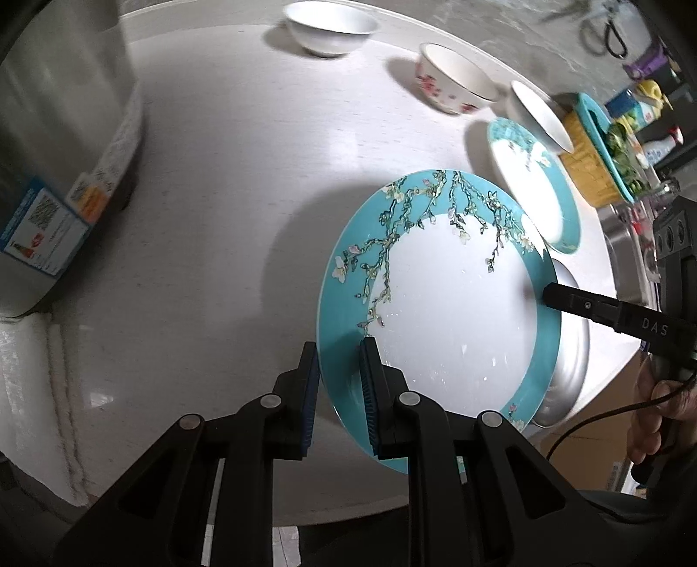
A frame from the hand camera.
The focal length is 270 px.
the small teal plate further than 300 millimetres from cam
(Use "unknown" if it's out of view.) No
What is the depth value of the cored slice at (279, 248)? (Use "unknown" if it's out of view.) unknown
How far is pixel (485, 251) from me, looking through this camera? 178 millimetres
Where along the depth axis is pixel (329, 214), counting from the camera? 234 millimetres
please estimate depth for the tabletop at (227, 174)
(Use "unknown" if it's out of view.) 216 millimetres
